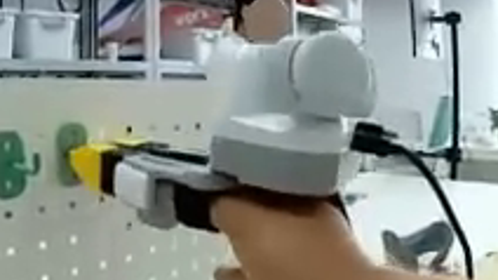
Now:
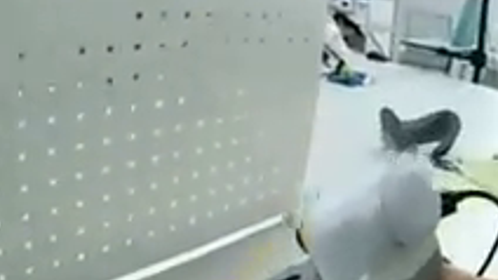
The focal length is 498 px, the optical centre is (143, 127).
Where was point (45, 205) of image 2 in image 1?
out of view
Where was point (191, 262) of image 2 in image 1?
out of view
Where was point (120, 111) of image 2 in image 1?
out of view
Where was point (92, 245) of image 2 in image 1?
out of view
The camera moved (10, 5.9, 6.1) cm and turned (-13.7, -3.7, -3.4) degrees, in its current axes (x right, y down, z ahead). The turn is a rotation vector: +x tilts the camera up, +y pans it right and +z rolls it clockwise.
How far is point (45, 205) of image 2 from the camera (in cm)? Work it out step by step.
In image 1: out of view, so can't triangulate
Depth ≈ 39.4 cm
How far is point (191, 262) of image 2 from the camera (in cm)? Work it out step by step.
In image 1: out of view, so can't triangulate
Depth ≈ 51.3 cm
